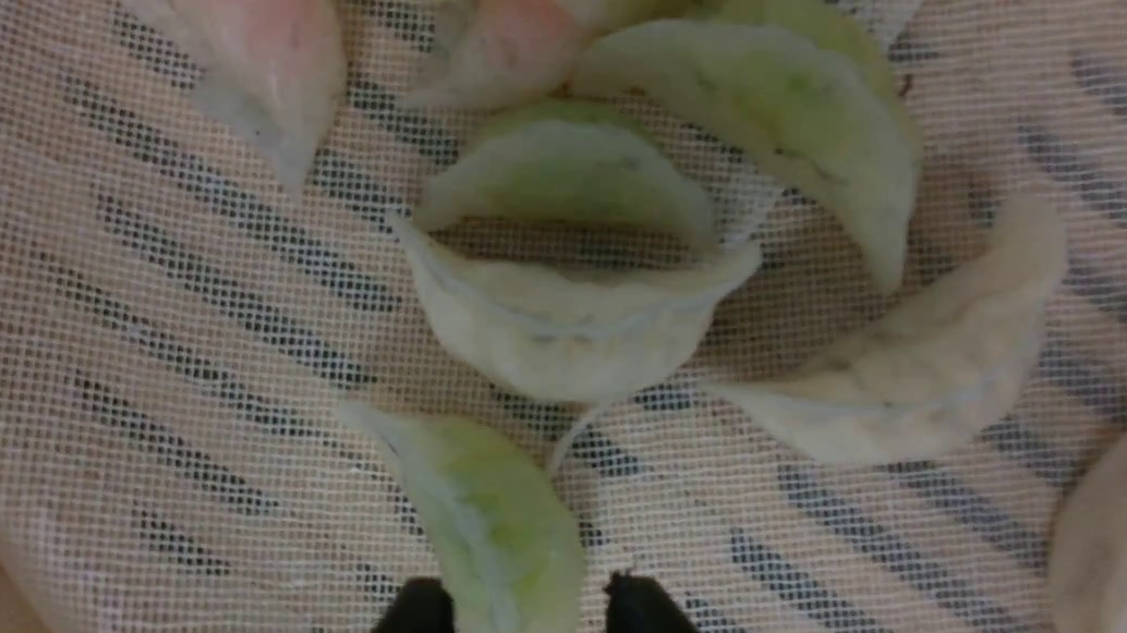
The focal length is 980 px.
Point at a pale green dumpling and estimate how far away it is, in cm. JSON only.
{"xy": [560, 161], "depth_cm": 15.7}
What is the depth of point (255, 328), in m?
0.169
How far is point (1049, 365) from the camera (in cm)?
17.7
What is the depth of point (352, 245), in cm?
16.9
